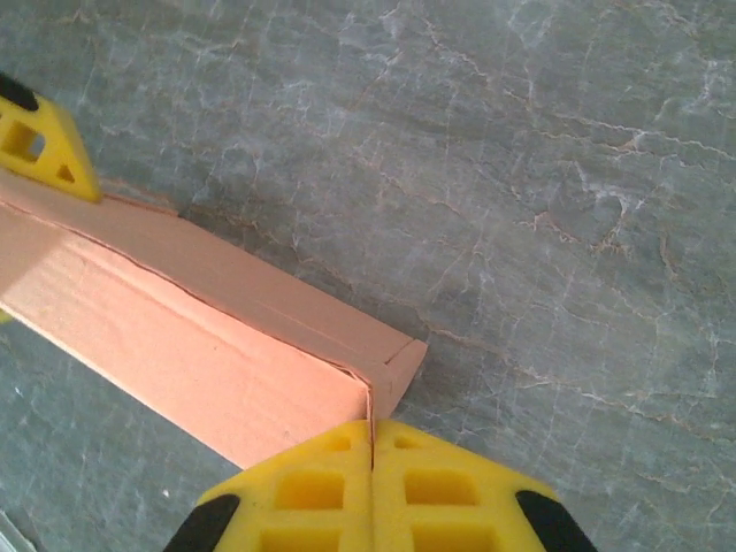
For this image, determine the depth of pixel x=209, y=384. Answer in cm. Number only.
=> 12.1
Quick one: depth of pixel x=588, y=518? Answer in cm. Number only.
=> 19.8
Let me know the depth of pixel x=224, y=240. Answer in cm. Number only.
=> 23.6
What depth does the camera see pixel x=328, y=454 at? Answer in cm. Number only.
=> 7.5
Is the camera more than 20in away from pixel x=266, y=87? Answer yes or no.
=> no
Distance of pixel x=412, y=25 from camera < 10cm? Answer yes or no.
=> no
